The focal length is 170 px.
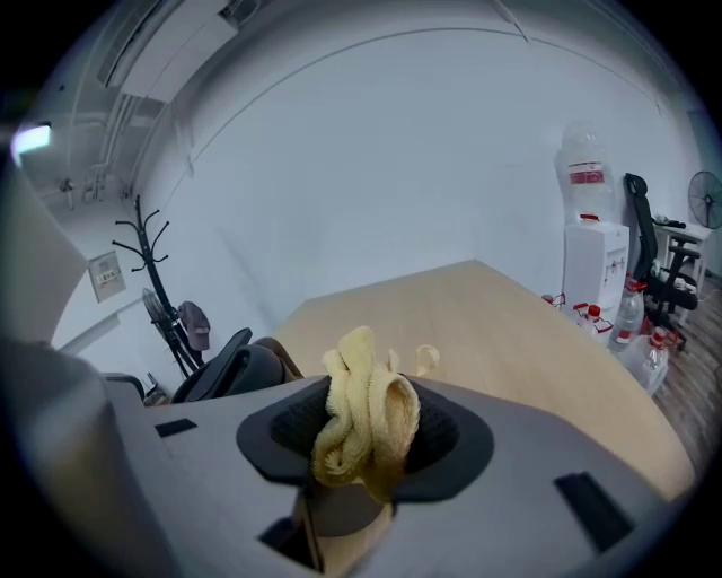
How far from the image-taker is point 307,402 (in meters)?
0.08

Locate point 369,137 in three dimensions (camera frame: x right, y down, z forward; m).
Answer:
(0.027, -0.763, 0.689)

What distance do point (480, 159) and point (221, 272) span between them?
1.92 metres

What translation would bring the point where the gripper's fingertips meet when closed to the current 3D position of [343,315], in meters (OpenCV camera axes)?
(-0.076, 0.050, 0.585)

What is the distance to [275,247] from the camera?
3.326 ft

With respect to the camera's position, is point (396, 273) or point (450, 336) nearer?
point (450, 336)

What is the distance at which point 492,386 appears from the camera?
0.22 meters

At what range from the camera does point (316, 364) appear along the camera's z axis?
448mm

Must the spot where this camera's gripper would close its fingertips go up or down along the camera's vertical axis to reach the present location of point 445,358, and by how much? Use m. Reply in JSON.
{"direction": "down", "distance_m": 0.086}

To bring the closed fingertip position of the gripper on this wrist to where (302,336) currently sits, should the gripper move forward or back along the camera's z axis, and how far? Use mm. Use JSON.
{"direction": "forward", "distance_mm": 518}

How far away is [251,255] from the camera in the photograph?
1.08 meters

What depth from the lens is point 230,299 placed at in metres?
1.29

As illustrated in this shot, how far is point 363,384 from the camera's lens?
92 millimetres

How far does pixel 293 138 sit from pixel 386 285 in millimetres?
993

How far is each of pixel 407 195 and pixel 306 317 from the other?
0.77 meters

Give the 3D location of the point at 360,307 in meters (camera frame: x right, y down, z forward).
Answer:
(-0.015, 0.072, 0.708)

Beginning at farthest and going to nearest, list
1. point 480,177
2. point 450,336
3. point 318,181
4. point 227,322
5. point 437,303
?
point 227,322 > point 318,181 > point 480,177 > point 437,303 > point 450,336

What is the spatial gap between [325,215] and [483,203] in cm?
81.8

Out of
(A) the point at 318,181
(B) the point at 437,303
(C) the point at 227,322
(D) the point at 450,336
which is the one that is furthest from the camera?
(C) the point at 227,322

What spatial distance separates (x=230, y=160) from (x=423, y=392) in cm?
157.2

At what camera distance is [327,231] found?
91.3cm

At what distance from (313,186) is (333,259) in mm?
420

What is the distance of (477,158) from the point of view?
2.026 feet

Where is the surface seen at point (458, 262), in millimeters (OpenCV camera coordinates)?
(492, -145, 825)

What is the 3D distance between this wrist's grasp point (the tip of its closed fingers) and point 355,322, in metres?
0.50

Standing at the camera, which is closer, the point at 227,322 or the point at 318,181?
the point at 318,181

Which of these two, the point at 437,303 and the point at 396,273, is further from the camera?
the point at 396,273
